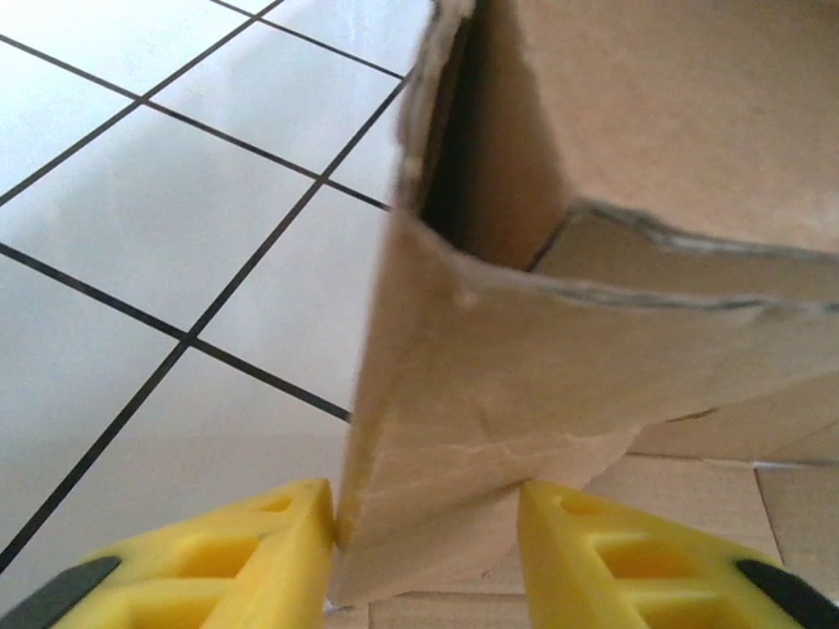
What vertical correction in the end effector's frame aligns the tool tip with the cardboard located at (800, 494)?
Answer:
down 76 millimetres
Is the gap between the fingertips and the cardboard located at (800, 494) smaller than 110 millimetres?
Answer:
no
